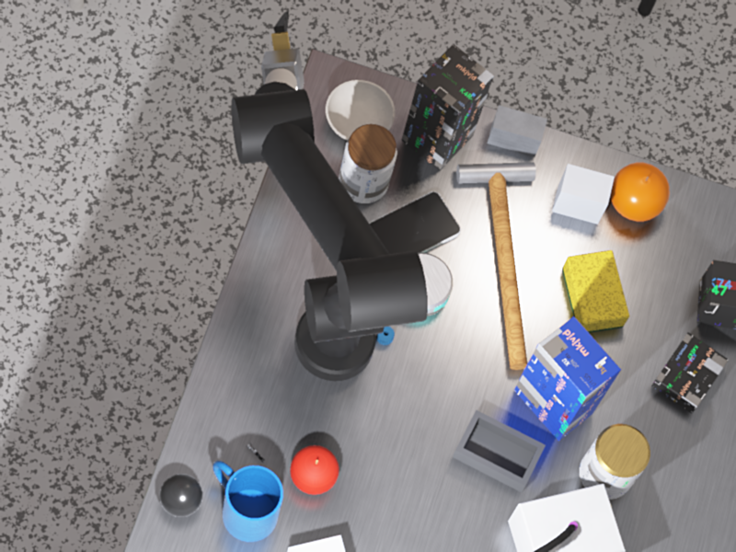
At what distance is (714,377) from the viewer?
2849 millimetres

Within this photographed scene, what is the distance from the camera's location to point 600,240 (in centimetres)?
294.3

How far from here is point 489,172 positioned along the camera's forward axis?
115.62 inches

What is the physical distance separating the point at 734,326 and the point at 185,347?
120.4 centimetres

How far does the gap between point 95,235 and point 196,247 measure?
18.7 cm

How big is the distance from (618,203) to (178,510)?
76.0 centimetres

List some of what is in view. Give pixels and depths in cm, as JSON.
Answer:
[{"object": "block", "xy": [517, 131], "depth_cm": 293.7}, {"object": "ball", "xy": [180, 495], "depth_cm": 267.8}]

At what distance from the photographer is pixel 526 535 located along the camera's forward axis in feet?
8.82

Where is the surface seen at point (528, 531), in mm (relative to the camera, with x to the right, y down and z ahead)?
(208, 330, 2678)

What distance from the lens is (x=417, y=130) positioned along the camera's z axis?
2.91 metres

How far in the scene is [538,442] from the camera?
2.79 metres

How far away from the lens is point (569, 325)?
2.69 meters

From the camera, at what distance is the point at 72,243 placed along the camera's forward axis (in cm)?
381.1

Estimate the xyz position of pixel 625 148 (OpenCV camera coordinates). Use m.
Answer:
(0.498, -0.247, 4.009)

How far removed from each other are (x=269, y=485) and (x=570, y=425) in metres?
0.41

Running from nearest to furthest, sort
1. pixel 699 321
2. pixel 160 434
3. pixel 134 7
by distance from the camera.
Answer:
pixel 699 321, pixel 160 434, pixel 134 7

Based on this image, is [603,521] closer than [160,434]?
Yes

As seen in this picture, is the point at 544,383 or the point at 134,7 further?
the point at 134,7
